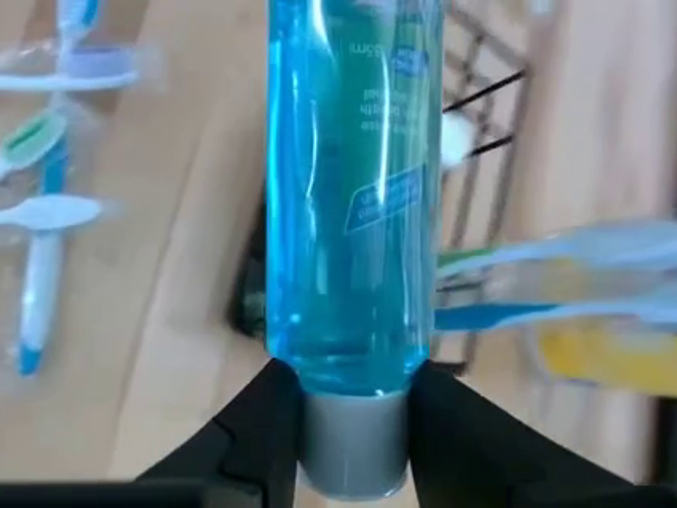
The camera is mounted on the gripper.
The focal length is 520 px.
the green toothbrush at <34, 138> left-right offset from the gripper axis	left by 12.9 cm
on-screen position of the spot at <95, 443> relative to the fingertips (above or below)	below
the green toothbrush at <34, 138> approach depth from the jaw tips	14.1 cm
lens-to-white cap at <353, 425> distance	9.1 cm
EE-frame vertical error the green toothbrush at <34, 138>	up by 3.8 cm
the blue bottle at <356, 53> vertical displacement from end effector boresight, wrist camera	up by 6.2 cm
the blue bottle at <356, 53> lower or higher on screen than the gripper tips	higher
